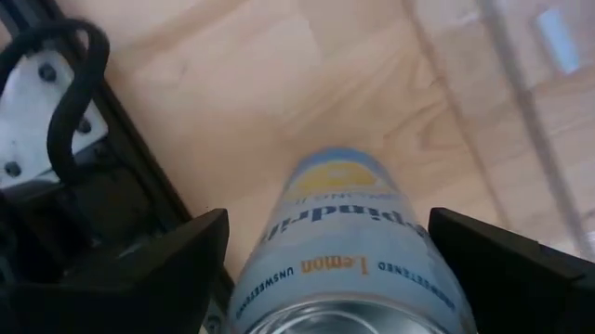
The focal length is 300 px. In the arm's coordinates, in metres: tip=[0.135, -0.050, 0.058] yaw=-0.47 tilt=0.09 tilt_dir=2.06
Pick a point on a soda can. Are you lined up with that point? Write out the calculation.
Soda can: at (336, 189)
Spot straight below the gripper: (327, 223)
Offset right in the image ≈ 0.002 m
Offset up in the image ≈ 0.016 m
Image right, in the arm's axes = (cos(yaw), sin(yaw)) = (cos(-0.47), sin(-0.47)) = (0.892, -0.453)
Image up, in the arm's axes = (-sin(yaw), cos(yaw)) = (0.453, 0.892)
Move = offset right × image right + offset up × image up = 0.002 × (0.892, -0.453) + 0.016 × (0.453, 0.892) = (0.009, 0.013) m
Goal = tip + move = (0.135, -0.050) + (0.009, 0.013) = (0.144, -0.037) m
Length of the move = √(0.009² + 0.013²) = 0.016 m
Lined up (within 0.02 m)? 0.016 < 0.02, so yes
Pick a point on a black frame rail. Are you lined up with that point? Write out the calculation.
Black frame rail: at (152, 178)
Spot straight below the gripper: (327, 223)
Offset right in the image ≈ -0.104 m
Offset up in the image ≈ -0.006 m, after correcting for the viewing angle (in raw pixels, the point is above the landing spot)
Image right, in the arm's axes = (cos(yaw), sin(yaw)) = (cos(-0.47), sin(-0.47)) = (0.892, -0.453)
Image up, in the arm's axes = (-sin(yaw), cos(yaw)) = (0.453, 0.892)
Move = offset right × image right + offset up × image up = -0.104 × (0.892, -0.453) + (-0.006) × (0.453, 0.892) = (-0.095, 0.042) m
Goal = tip + move = (0.135, -0.050) + (-0.095, 0.042) = (0.040, -0.008) m
Length of the move = √((-0.095)² + 0.042²) = 0.104 m
Lined up (within 0.02 m)? 0.104 ≥ 0.02, so no
